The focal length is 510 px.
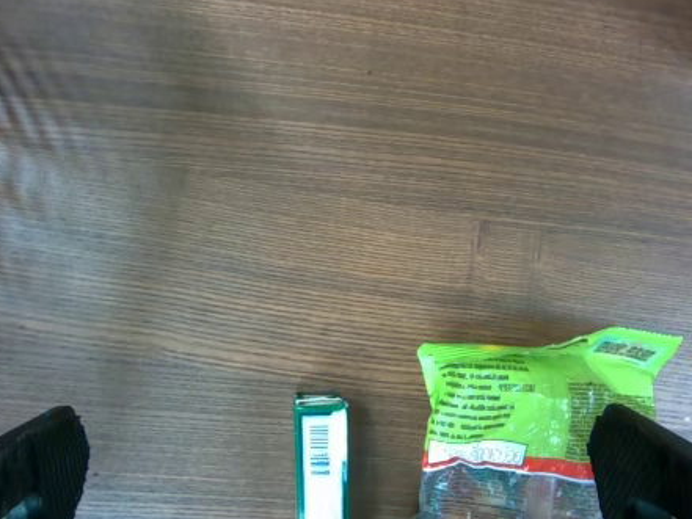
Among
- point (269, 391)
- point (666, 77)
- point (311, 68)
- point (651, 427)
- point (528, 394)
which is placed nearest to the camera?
point (651, 427)

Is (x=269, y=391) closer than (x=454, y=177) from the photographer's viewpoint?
Yes

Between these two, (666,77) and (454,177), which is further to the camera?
(666,77)

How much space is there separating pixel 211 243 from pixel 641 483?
0.227 m

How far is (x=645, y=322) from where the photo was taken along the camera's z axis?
0.292 m

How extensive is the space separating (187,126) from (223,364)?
13.0 centimetres

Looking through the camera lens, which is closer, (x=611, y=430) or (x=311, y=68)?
(x=611, y=430)

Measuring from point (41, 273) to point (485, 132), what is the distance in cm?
25.3

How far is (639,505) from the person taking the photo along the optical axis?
83mm

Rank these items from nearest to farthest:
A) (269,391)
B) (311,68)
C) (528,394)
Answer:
(528,394) < (269,391) < (311,68)

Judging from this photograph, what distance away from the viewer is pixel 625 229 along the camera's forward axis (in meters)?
0.297

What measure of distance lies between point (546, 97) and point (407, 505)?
0.798ft

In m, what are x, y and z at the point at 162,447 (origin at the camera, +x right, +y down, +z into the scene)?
(-0.093, 0.095, 0.256)

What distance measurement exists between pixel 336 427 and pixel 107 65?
0.742 feet

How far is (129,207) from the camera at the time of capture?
0.877ft

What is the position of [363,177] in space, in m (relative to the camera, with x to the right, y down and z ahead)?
(0.009, -0.045, 0.283)

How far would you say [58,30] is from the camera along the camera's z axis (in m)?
0.274

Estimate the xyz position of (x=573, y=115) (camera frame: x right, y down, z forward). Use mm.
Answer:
(135, -86, 302)

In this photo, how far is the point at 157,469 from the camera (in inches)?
10.02

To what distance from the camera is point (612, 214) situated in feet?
0.975

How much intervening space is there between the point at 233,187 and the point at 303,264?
5.6cm

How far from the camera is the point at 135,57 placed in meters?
0.277

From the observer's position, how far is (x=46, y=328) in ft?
0.840
